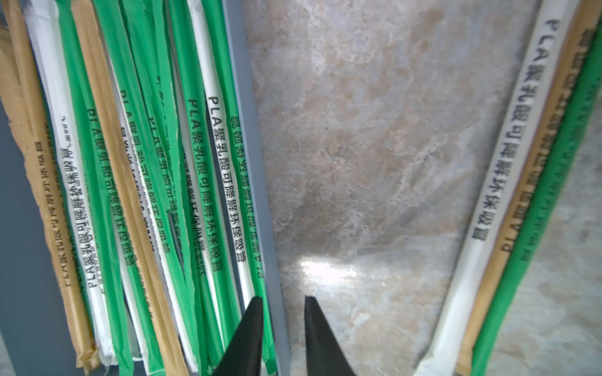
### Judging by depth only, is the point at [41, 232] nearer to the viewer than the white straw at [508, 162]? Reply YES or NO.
NO

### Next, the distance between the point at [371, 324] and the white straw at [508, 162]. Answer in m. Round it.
0.11

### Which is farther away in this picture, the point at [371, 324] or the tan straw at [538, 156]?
point at [371, 324]

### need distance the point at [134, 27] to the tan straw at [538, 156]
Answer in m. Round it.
0.21

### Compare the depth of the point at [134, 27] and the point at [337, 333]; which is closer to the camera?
point at [337, 333]

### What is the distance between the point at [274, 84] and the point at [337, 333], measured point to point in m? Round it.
0.11

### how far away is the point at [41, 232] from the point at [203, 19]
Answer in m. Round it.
0.16

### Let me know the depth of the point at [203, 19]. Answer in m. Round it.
0.11

